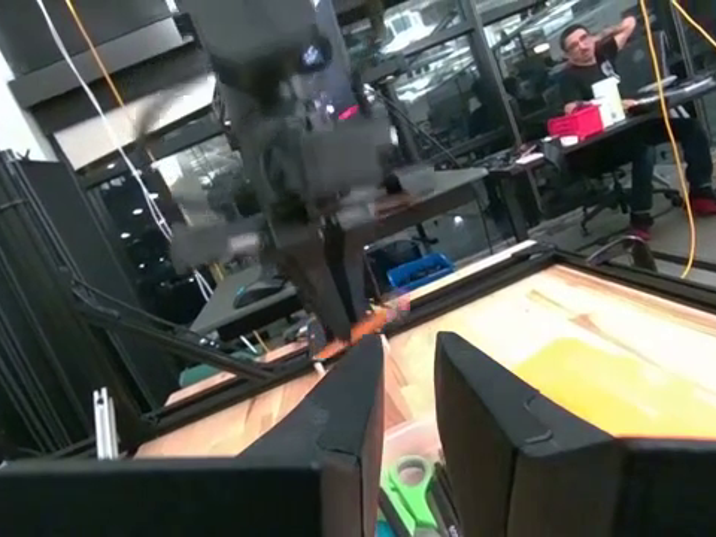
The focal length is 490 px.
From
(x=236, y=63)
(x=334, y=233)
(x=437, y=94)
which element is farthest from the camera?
(x=437, y=94)

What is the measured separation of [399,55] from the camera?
366.2 cm

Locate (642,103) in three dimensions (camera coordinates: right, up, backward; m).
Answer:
(1.448, 0.840, -2.433)

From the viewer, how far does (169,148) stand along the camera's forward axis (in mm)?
3463

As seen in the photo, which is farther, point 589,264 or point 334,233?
point 589,264

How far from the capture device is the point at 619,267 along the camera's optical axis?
0.64 m

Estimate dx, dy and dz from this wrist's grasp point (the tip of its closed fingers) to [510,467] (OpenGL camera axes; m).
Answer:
(0.009, -0.007, 0.047)

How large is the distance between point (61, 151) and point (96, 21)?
0.94 metres

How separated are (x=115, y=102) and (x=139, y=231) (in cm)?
91.9

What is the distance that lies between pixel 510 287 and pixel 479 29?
11.470 ft

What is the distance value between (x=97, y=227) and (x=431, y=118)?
251.5 centimetres

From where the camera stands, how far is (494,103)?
3717mm

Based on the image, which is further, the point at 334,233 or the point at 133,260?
the point at 133,260

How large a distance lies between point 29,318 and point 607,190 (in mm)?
3634

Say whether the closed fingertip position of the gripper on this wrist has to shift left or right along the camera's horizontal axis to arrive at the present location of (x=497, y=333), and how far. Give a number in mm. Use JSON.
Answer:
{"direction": "right", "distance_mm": 173}

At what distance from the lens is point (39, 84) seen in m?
3.34

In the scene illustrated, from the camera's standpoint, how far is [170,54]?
3.33m

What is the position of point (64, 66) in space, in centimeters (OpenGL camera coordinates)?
(-204.4, 140.9, -333.3)

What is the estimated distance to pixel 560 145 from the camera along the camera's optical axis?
2.34 metres

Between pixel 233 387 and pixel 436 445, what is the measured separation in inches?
17.76

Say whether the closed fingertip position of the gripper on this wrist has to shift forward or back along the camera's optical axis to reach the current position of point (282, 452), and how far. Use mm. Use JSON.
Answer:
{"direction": "back", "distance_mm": 52}

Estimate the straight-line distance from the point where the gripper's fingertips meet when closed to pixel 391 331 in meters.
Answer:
0.68

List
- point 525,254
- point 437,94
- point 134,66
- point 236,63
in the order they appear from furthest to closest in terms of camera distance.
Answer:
point 437,94, point 134,66, point 525,254, point 236,63

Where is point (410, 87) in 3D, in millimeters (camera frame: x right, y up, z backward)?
(406, 1392, -3697)

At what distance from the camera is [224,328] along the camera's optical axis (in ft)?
3.62

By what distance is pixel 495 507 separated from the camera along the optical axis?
68 mm

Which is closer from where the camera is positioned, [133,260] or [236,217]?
[236,217]
